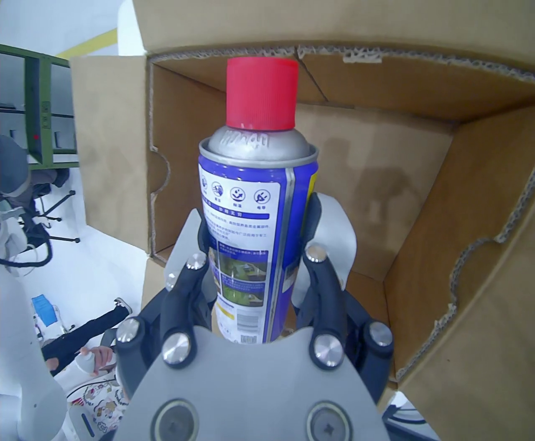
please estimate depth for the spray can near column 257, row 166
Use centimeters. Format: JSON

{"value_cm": 8.5}

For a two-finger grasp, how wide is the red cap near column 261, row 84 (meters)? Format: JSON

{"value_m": 0.032}

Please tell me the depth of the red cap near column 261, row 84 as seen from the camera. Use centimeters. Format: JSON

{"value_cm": 8.3}

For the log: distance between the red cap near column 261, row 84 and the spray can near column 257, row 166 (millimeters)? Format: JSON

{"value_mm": 34}

